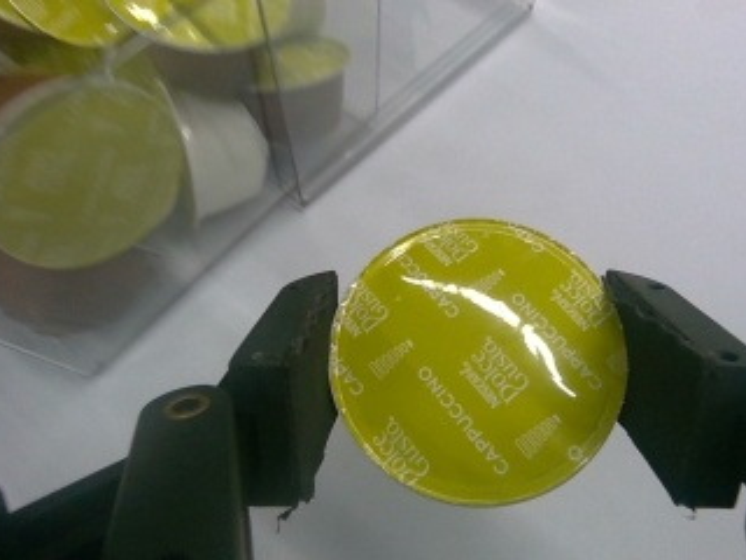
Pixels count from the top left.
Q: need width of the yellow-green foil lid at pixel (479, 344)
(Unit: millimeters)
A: Somewhere near 52 mm.
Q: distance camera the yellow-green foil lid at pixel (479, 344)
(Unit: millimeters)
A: Approximately 89 mm.
